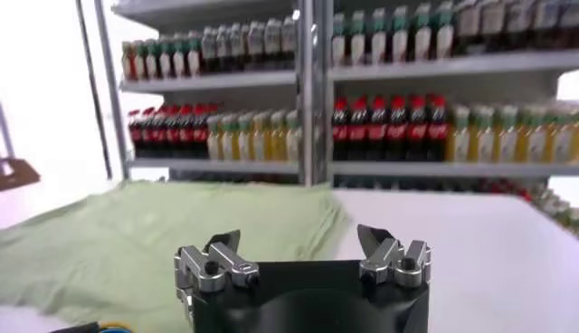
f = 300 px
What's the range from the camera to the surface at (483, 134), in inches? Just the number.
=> 29.3
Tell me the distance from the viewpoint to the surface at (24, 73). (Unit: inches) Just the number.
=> 89.1
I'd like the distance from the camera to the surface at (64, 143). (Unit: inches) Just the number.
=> 93.5
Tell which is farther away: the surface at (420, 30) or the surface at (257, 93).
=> surface at (257, 93)
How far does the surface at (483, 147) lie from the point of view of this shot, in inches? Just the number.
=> 29.7
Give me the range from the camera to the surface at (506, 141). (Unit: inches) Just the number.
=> 28.9
